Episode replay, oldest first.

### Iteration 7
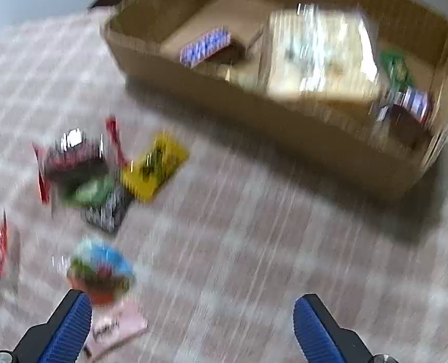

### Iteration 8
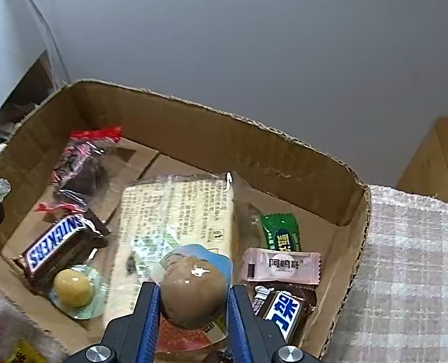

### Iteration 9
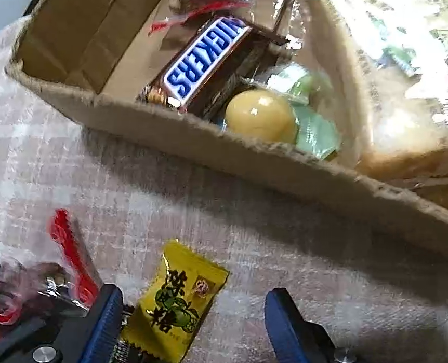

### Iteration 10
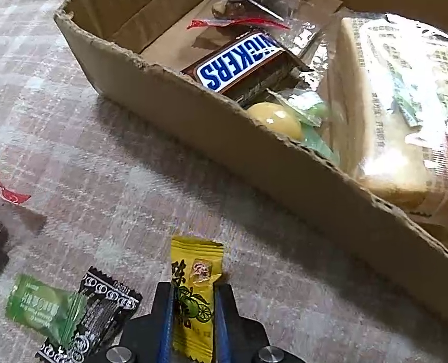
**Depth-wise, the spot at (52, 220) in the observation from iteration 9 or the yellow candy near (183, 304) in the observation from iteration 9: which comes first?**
the yellow candy near (183, 304) in the observation from iteration 9

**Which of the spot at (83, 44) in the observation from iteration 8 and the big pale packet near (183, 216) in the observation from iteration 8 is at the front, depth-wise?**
the big pale packet near (183, 216) in the observation from iteration 8

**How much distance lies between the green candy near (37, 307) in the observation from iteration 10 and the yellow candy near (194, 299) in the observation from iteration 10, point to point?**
approximately 7.3 cm

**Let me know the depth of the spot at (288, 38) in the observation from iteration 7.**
approximately 22.3 cm

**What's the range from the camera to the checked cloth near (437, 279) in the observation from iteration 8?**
approximately 20.0 cm

